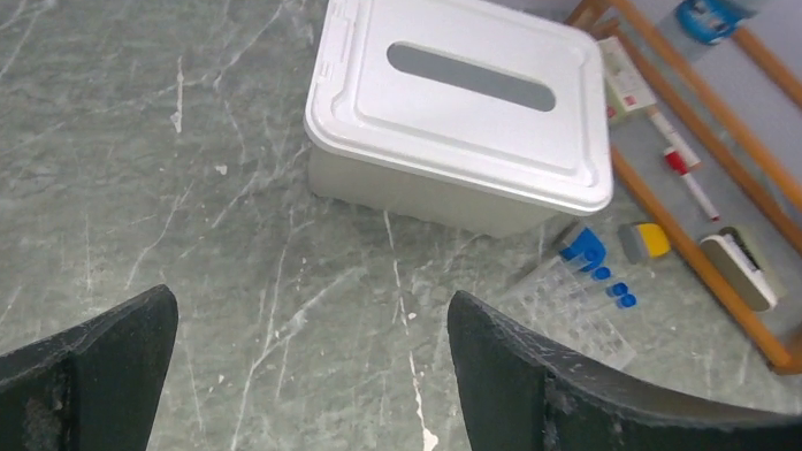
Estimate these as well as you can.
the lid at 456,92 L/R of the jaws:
right
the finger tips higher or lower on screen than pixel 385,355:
higher
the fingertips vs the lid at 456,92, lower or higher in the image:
lower
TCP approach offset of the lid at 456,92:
30.4 centimetres
